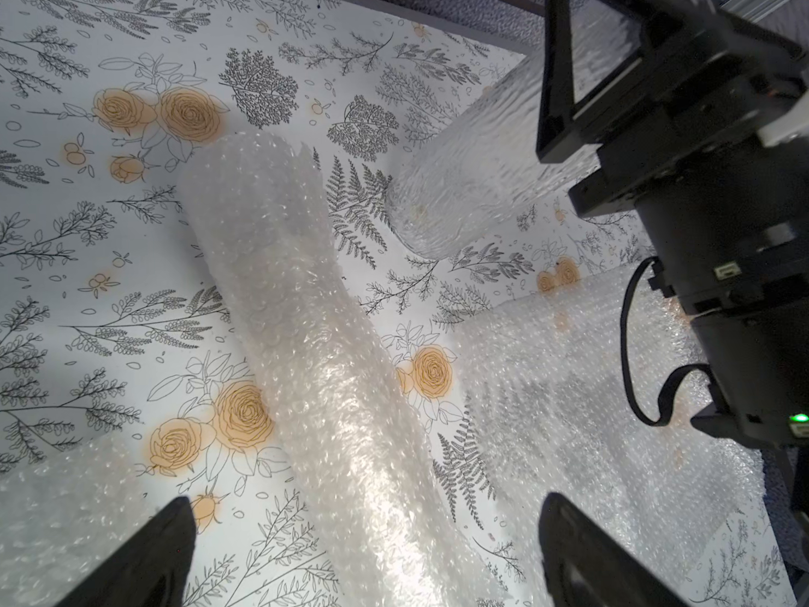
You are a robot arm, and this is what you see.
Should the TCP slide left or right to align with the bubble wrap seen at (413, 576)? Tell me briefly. That's right.
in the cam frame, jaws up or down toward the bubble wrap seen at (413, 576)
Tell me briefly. Down, in the camera frame.
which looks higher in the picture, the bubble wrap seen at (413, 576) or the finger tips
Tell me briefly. In the picture, the finger tips appear higher than the bubble wrap seen at (413, 576).
